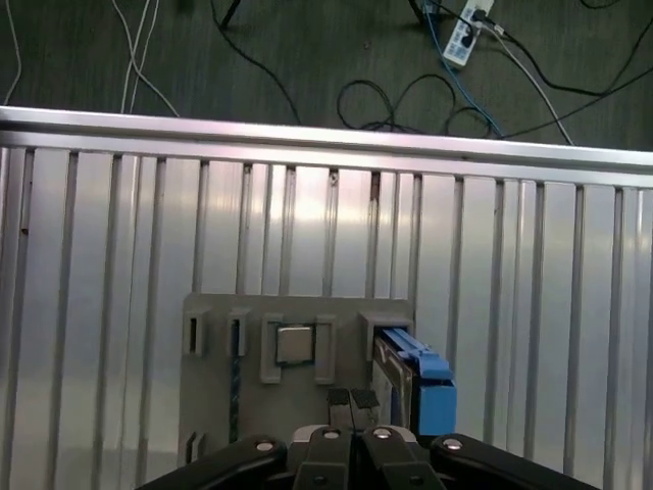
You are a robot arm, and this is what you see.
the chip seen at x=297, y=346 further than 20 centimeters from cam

yes

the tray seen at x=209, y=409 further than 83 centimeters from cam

no

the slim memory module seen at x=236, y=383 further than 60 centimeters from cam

no

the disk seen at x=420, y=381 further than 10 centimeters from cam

yes

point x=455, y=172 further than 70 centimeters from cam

no

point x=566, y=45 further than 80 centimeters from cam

yes

